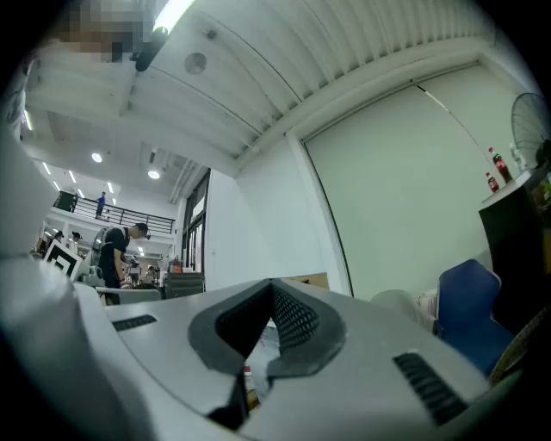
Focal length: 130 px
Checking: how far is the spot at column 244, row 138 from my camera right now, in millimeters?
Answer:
1686
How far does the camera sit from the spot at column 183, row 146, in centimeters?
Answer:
146.1
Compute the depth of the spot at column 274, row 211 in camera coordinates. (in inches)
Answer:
55.2
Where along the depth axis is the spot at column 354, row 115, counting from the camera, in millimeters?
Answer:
1114
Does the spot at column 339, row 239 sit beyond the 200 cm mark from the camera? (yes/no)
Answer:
no
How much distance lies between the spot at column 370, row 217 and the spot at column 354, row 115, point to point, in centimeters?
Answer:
118.4
